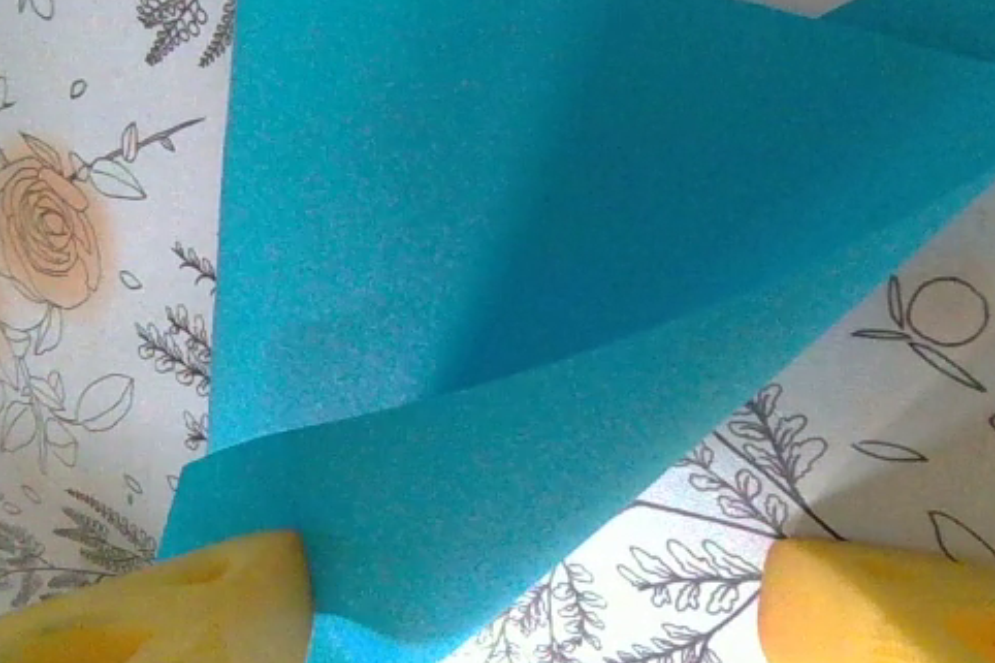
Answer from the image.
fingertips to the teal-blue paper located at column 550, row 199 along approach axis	11 mm
